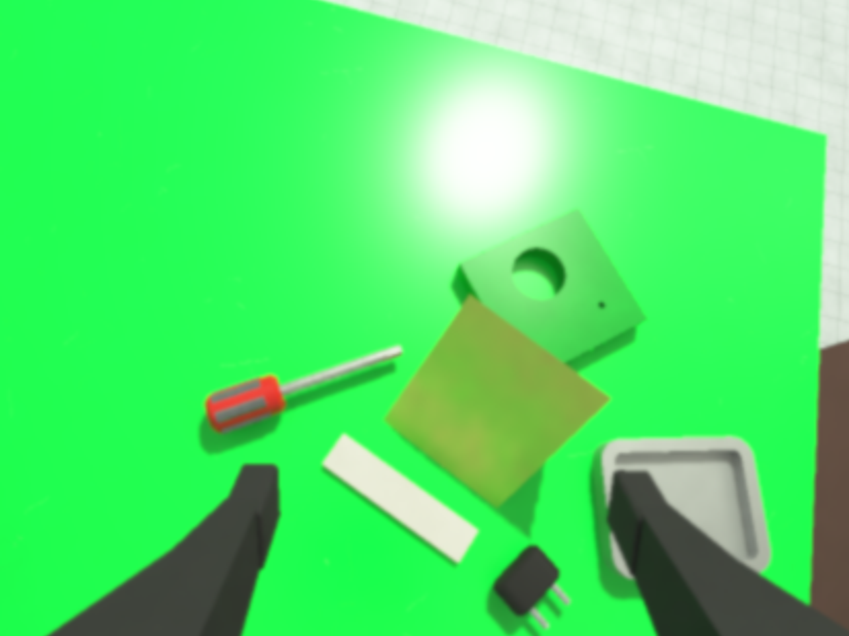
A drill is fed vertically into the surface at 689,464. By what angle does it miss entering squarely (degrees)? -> 0 deg.
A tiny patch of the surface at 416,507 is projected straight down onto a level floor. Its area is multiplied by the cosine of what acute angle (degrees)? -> 0 deg.
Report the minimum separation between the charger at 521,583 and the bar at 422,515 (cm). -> 2.4 cm.
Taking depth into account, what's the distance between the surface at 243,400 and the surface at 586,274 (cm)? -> 24.2 cm.
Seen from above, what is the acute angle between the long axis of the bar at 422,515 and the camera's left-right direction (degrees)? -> 34 deg.
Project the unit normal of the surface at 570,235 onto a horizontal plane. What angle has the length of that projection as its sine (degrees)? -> 0 deg.
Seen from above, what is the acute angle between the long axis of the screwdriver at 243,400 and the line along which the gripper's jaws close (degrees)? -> 22 deg.
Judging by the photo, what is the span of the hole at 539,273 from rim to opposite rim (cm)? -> 3.8 cm.
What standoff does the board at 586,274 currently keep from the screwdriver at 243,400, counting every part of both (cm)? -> 6.2 cm.
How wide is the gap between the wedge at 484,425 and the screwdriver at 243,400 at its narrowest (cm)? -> 1.5 cm.
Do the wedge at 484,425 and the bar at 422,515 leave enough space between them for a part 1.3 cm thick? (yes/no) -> Yes.
